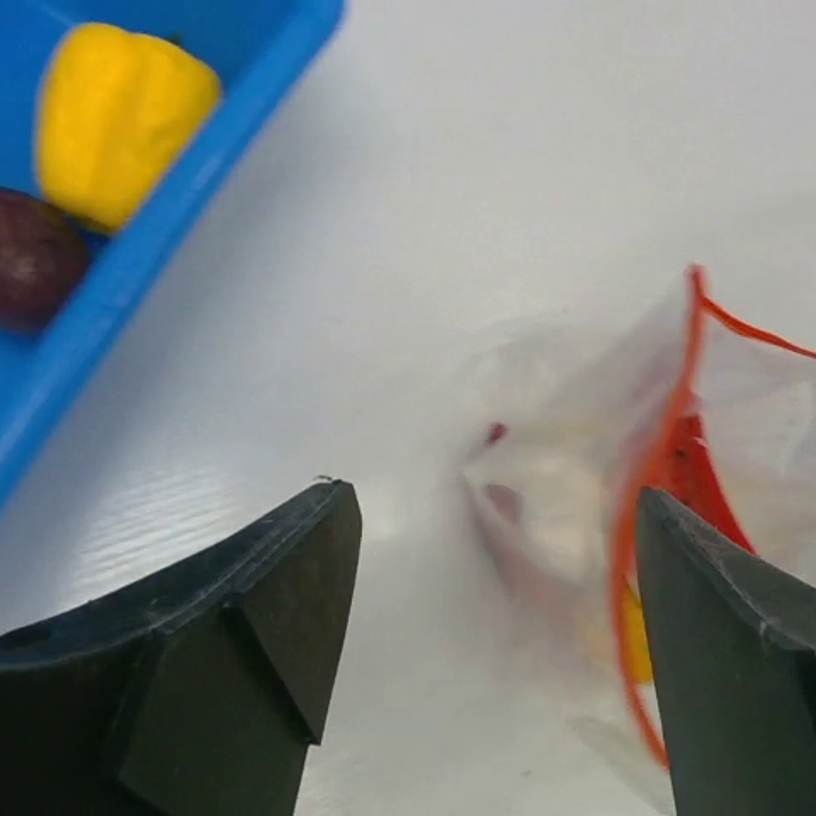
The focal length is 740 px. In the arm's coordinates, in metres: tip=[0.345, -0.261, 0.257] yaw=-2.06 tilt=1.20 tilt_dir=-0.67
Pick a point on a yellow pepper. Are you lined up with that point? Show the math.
Yellow pepper: pixel (128, 101)
Where the gripper would land if it went straight down: (305, 571)
Offset right in the picture ~ -0.101 m
Offset up in the picture ~ 0.192 m
Picture right, in the arm's axes = (cos(yaw), sin(yaw)) = (cos(-2.06), sin(-2.06)) = (-0.470, -0.883)
Picture up, in the arm's axes = (-sin(yaw), cos(yaw)) = (0.883, -0.470)
Move = offset right * picture right + offset up * picture up = -0.101 * (-0.470, -0.883) + 0.192 * (0.883, -0.470) = (0.217, -0.001) m
Target = tip + move = (0.345, -0.261) + (0.217, -0.001) = (0.562, -0.262) m
Length of the move = sqrt(0.217**2 + (-0.001)**2) = 0.217 m
Lined up (within 0.02 m)? 0.217 >= 0.02, so no
